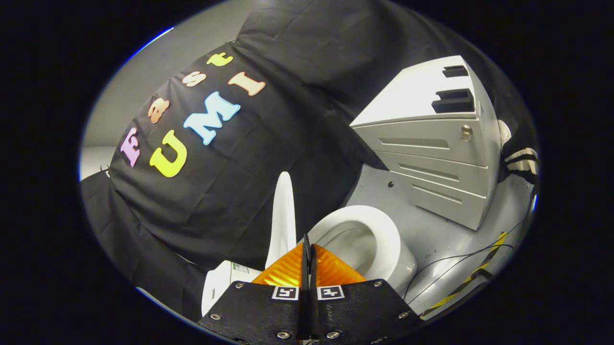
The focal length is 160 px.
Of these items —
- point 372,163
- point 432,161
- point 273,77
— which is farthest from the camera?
point 372,163

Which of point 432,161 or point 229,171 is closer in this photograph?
point 432,161

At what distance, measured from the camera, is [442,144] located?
0.695ft

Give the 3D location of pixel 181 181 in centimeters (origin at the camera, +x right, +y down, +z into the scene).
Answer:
(-83.1, 2.3, 75.4)

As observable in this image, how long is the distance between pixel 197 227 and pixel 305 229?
735 mm

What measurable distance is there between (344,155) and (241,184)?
75.5 cm

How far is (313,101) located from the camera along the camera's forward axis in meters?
0.962

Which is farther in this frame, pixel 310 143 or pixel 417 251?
pixel 310 143

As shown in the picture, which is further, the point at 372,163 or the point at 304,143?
the point at 372,163

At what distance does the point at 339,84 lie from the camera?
80.3 centimetres

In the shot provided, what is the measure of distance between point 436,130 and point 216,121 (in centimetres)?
108.1

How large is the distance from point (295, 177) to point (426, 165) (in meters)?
0.781

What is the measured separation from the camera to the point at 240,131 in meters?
0.866

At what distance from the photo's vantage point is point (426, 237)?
0.481m

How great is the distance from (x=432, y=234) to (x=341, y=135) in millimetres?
948

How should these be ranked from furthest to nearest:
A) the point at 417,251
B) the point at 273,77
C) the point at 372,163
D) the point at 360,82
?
the point at 372,163, the point at 273,77, the point at 360,82, the point at 417,251

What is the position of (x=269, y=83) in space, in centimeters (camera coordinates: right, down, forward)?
(-29.8, -78.6, 90.2)

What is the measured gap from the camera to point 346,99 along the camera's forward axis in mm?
892

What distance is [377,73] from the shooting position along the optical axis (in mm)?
625

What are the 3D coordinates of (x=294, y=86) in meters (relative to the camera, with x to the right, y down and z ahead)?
(-0.119, -0.729, 0.911)

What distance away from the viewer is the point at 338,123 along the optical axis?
3.466 feet

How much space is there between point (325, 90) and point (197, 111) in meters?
0.886

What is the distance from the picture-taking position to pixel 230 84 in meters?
0.810
